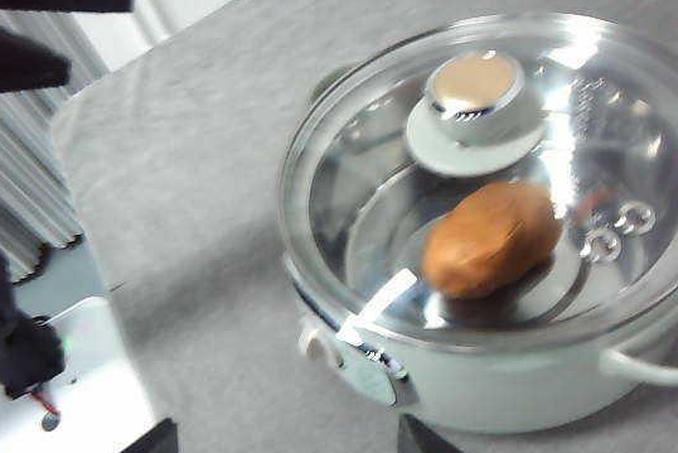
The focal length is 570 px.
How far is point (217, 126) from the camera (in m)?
0.618
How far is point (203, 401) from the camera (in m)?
0.456
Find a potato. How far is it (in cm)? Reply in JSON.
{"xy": [503, 230], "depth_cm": 33.7}
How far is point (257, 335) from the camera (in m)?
0.472
